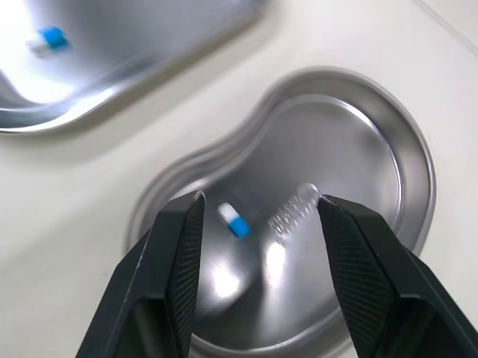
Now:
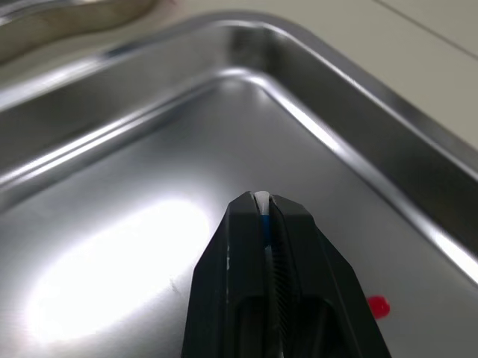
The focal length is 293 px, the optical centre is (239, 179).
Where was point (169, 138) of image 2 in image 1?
out of view
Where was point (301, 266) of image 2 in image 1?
on the gripper
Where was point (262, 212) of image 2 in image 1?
on the gripper
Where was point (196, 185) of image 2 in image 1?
out of view
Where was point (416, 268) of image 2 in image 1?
out of view
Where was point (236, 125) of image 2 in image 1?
out of view
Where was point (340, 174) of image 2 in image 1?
out of view
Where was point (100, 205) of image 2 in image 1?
out of view
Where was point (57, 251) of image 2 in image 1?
out of view
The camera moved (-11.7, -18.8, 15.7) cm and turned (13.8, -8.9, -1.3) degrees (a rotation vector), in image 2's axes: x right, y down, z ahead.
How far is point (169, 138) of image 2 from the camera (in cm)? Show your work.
In image 1: out of view, so can't triangulate
Estimated depth ≈ 14.3 cm
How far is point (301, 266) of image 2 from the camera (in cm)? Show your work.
In image 1: it moves with the camera, so can't triangulate
Estimated depth ≈ 6.4 cm
